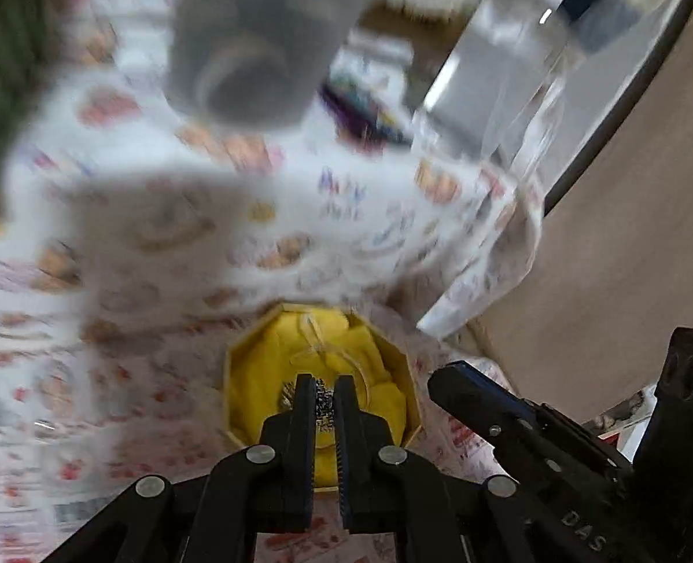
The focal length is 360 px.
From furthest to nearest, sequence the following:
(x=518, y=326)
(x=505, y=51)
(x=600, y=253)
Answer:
1. (x=518, y=326)
2. (x=600, y=253)
3. (x=505, y=51)

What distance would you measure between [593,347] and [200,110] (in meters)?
0.373

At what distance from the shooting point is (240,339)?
20.2cm

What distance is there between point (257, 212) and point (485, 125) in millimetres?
200

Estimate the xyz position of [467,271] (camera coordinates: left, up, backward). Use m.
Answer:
(-0.137, 0.012, -0.385)

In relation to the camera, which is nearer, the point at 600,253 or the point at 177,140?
the point at 177,140

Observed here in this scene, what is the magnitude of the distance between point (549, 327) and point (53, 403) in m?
0.429

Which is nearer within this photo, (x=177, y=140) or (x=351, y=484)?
(x=351, y=484)

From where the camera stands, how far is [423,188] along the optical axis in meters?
0.208

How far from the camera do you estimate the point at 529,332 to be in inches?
13.70

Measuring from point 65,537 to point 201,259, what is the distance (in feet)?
0.606

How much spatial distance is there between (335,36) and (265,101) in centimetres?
4.3

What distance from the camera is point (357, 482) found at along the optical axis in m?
0.069

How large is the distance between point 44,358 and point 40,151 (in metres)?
0.144

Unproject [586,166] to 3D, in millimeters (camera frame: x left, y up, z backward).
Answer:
(-236, 112, -276)

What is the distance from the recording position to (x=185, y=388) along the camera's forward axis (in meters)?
0.203

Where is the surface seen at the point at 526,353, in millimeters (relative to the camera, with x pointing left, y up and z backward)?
(-200, -77, -351)

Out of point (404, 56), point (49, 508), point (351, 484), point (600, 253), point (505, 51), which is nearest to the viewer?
point (351, 484)

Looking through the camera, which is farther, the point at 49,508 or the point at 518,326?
the point at 518,326

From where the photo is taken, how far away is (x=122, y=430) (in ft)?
0.547

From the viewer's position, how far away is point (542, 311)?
333 mm

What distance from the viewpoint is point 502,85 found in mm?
220

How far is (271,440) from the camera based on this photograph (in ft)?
0.269
